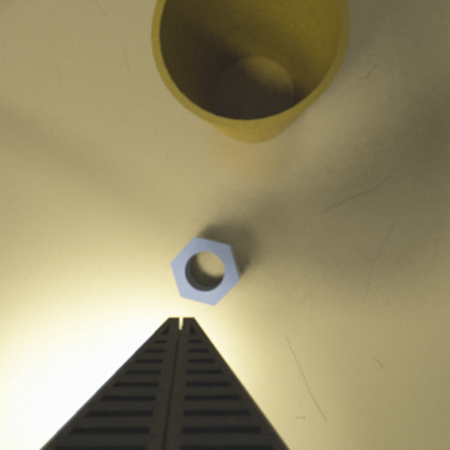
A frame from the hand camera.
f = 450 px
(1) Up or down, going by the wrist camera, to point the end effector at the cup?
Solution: up
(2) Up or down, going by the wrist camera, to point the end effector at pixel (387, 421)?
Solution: down
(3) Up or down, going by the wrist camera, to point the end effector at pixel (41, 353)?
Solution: down
